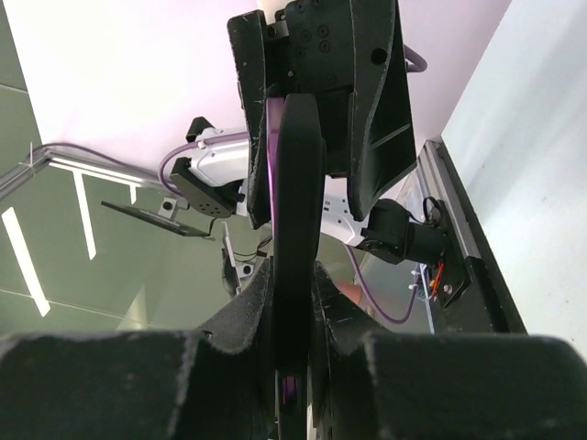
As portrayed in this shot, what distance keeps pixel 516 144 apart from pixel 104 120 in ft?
2.822

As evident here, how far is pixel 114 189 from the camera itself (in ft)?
3.281

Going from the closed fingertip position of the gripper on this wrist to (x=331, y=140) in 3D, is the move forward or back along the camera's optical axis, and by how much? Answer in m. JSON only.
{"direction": "forward", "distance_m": 0.070}

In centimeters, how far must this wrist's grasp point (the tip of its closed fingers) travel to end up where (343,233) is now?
39.6

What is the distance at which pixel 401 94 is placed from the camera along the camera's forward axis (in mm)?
192

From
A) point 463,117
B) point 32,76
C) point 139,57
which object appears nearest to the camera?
point 463,117

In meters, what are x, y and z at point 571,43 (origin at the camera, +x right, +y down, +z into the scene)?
(0.318, -0.207, 0.412)

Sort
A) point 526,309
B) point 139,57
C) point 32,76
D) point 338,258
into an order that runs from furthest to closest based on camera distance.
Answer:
point 338,258 > point 32,76 > point 139,57 > point 526,309

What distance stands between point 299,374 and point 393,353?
8.5 cm

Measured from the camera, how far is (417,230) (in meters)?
0.564

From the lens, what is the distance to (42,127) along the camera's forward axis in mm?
893

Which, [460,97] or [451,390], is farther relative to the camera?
[460,97]

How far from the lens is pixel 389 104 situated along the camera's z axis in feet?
0.639

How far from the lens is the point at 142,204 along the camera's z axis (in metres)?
0.994

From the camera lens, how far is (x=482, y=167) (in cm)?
54.0

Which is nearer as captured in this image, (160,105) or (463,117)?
(463,117)

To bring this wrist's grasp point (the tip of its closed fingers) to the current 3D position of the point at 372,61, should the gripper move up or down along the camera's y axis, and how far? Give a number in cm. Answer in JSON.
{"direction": "up", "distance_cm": 9.4}

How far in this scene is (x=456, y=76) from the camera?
2.292ft

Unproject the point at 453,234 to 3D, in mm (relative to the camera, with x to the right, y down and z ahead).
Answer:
(245, 19, 561)

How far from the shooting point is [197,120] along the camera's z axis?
1.563 feet

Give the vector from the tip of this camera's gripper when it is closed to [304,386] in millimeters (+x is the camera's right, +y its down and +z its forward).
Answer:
(4, 34, -38)

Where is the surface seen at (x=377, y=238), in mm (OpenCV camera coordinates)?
(118, 24, 531)

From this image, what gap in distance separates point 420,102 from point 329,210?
37.5cm

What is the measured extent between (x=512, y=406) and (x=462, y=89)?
803 millimetres

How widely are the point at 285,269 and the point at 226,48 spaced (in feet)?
2.351

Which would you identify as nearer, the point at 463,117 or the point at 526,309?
the point at 526,309

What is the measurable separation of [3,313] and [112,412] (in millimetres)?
2024
